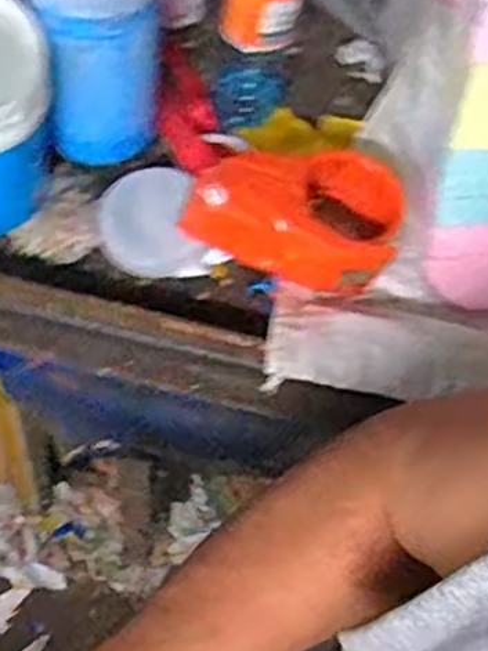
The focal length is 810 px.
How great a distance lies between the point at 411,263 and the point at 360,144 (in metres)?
0.115

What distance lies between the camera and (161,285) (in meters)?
0.632

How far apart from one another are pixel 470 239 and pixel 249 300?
167mm

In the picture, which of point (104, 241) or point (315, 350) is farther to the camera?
point (104, 241)

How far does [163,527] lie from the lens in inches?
54.99

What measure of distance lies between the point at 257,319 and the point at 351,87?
23.4 cm

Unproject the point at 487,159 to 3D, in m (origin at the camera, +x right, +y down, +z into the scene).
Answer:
(0.163, -0.110, 0.590)

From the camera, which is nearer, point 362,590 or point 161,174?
point 362,590

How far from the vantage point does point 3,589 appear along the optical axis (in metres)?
1.343

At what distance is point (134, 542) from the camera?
4.575 ft

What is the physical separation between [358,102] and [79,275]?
28.7 centimetres

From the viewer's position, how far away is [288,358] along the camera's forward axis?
1.859 ft

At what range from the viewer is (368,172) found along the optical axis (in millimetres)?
637

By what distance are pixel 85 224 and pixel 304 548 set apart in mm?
343

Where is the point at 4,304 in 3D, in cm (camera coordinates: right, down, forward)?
(-18.1, -1.6, 60.4)

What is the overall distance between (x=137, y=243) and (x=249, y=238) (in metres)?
0.091

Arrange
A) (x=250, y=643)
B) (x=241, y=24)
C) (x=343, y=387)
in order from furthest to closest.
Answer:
(x=241, y=24), (x=343, y=387), (x=250, y=643)

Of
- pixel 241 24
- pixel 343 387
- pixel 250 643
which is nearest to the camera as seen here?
pixel 250 643

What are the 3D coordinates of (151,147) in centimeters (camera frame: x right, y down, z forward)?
(-8.0, -14.8, 69.8)

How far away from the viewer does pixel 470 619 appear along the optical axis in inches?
10.65

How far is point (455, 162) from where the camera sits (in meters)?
0.593

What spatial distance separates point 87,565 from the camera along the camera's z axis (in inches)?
54.29
